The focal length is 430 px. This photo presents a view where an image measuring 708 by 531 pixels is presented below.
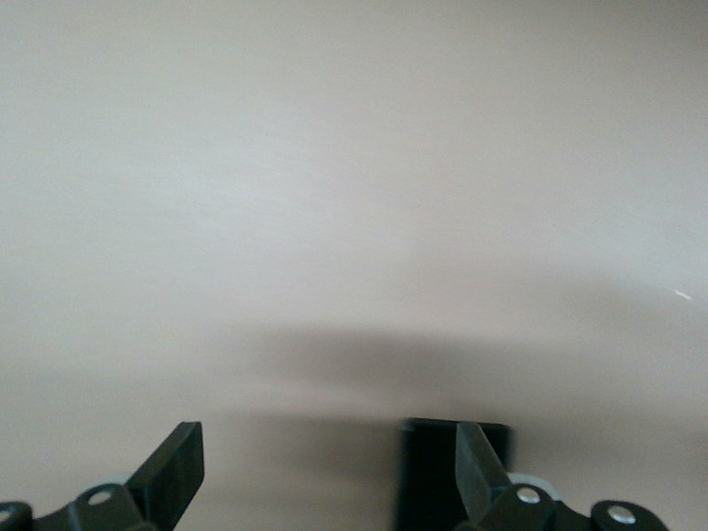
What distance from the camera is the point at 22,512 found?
0.098 meters

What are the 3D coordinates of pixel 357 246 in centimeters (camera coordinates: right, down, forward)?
(0.0, -1.5, 27.1)

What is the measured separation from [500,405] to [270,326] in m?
0.157

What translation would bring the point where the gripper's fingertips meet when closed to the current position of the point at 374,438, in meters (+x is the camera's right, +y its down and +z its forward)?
(0.021, 0.045, 0.109)

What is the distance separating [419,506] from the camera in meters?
0.276

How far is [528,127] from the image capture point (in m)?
0.276

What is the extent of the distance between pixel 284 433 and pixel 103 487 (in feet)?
0.563

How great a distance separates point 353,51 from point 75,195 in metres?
0.194

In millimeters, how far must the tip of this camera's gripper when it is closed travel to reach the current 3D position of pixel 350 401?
109

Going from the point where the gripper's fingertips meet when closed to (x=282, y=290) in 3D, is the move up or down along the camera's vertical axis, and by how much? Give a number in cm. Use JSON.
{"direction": "up", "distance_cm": 5.0}

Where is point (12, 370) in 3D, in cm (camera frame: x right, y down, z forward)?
(-21.0, 6.1, 26.0)

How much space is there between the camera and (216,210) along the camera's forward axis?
266 millimetres

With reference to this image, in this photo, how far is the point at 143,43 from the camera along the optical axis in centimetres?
26.1

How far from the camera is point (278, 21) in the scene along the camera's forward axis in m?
0.266

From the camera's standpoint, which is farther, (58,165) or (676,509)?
(676,509)

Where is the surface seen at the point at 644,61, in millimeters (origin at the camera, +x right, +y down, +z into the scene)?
(189, -138, 281)

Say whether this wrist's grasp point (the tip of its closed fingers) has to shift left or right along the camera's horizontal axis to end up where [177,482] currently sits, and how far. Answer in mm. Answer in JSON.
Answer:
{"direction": "left", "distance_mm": 44}

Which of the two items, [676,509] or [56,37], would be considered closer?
[56,37]

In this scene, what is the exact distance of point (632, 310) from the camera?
28.2 cm

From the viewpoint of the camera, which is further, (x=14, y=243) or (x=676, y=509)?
(x=676, y=509)

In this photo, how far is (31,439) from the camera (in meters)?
0.261

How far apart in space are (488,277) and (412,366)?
76mm

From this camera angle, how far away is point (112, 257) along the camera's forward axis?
262mm

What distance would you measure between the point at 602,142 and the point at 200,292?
0.908 feet
